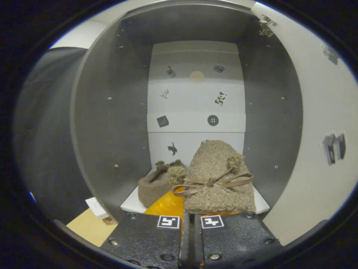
Input: For the log: distance between the surface at (261, 211) and the small white block near (98, 207) (cm)?
Output: 65.5
Input: Is the surface at (94, 91) nearer the camera than the surface at (260, 91) is? Reply YES or NO.
Output: YES
Input: Estimate how far from the lens the surface at (261, 211) is. Measure in cm.
Output: 17.6
Input: Work out how far the small white block near (98, 207) is from the camera's viewpoint. Measure in cm.
Output: 38.6
Input: How far off is the surface at (245, 140) from the shoe cabinet near (111, 112) (cm)?
Output: 41.9
Input: The shoe cabinet near (111, 112) or the surface at (130, 154): which one is nearer the camera?
Output: shoe cabinet near (111, 112)
Input: How far apart are the surface at (130, 154) and the surface at (260, 190) in real space, point to point (cm)?
Output: 37.5
Input: distance the surface at (260, 91) and the surface at (152, 166)
Measure in cm.
Output: 47.3
